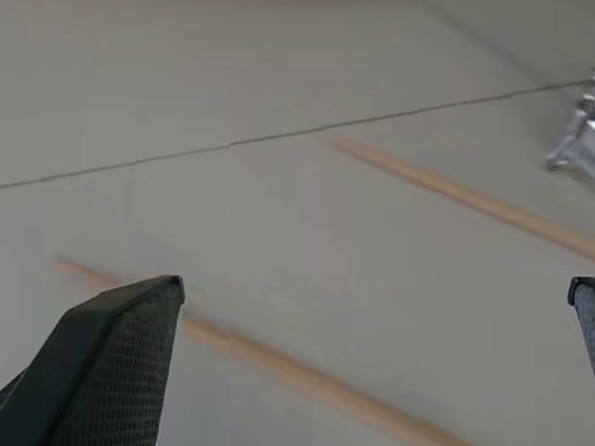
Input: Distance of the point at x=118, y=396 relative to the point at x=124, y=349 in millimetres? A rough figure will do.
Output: 6
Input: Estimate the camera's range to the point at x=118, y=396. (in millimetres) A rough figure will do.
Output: 73
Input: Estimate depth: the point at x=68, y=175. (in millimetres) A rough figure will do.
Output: 254
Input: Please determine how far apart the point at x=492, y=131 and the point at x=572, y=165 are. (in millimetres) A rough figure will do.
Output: 45
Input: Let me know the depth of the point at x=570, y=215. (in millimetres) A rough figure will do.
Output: 268
